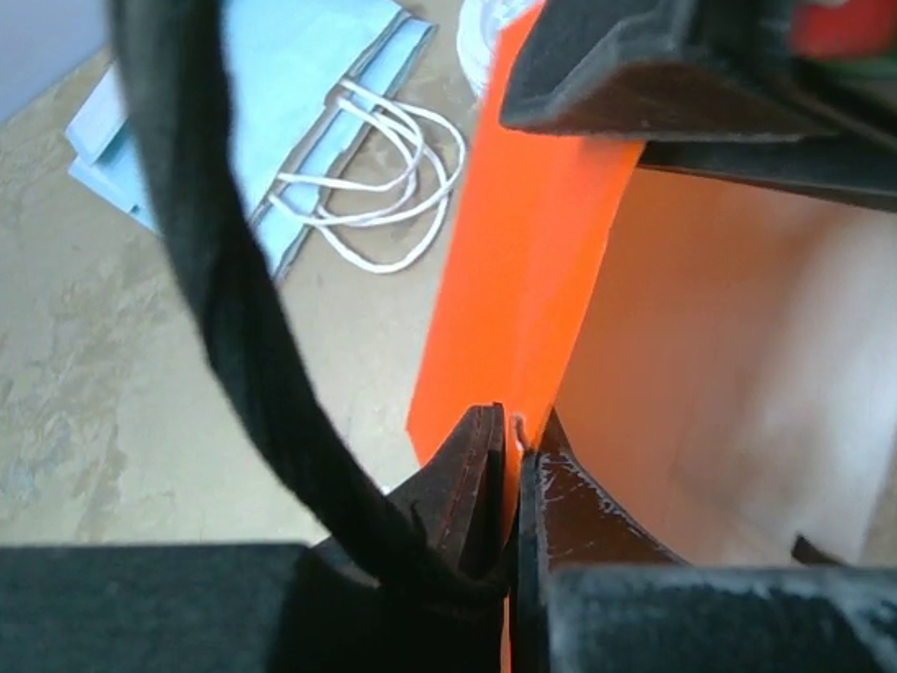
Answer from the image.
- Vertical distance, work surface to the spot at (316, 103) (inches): 0.8
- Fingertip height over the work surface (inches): 7.2
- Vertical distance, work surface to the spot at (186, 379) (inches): 0.0
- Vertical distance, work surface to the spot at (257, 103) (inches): 0.7
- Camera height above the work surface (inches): 12.5
